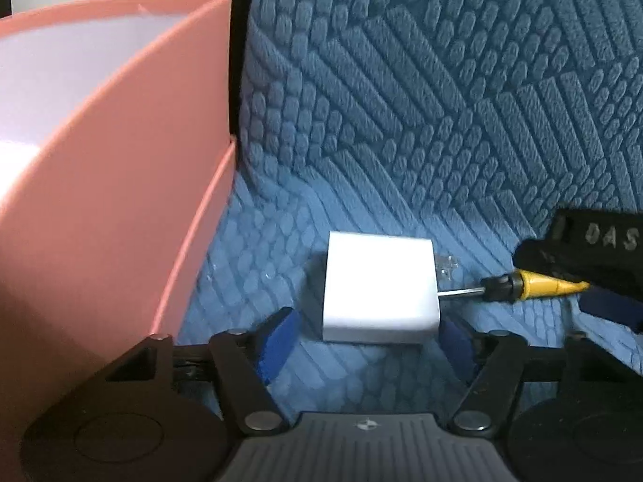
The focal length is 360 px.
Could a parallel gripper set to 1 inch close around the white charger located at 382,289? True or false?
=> false
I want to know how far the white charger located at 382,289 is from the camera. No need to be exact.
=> roughly 16 centimeters
